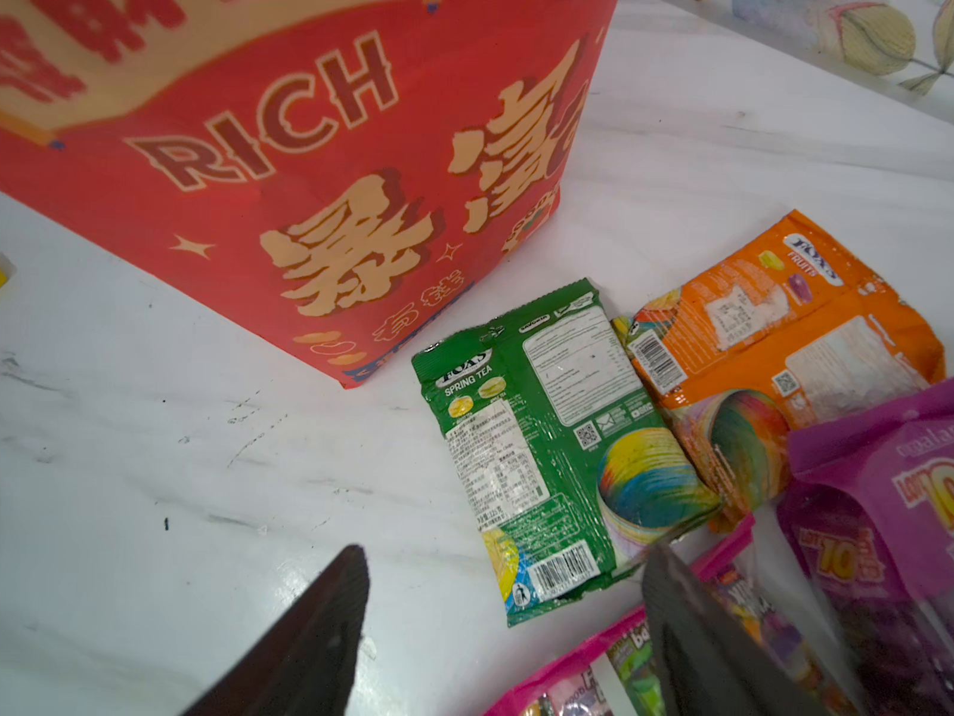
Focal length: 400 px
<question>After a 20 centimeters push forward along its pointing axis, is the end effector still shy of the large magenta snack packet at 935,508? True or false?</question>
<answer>False.</answer>
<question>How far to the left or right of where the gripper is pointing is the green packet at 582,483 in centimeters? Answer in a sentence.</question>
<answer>I need to move sideways to line up with the green packet at 582,483, and the move is 4.3 centimeters to the right.</answer>
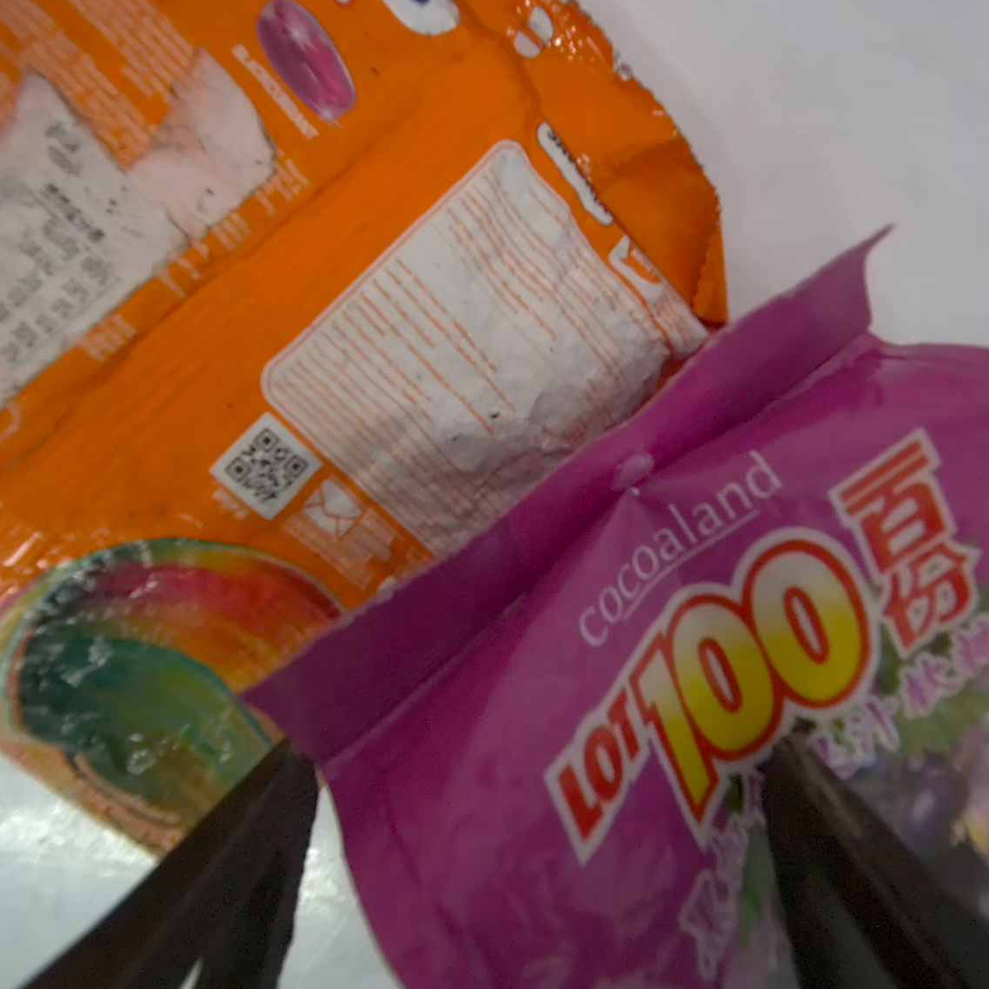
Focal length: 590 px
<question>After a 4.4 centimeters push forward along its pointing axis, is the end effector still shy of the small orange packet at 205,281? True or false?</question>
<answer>False.</answer>
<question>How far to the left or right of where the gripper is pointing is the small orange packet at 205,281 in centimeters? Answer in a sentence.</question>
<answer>I need to move sideways to line up with the small orange packet at 205,281, and the move is 5.3 centimeters to the left.</answer>
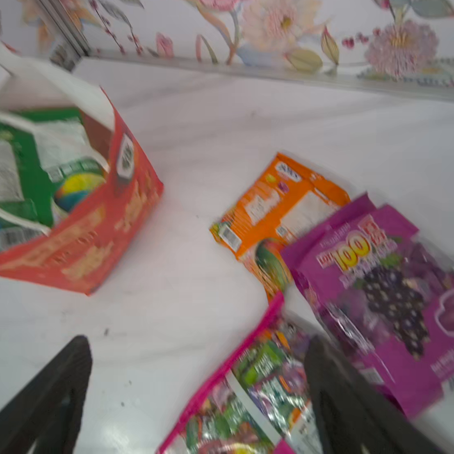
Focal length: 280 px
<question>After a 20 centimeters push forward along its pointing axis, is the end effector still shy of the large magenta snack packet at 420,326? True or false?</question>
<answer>False.</answer>
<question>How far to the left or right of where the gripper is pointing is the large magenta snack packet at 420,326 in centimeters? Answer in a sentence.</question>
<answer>I need to move sideways to line up with the large magenta snack packet at 420,326, and the move is 20.7 centimeters to the right.</answer>
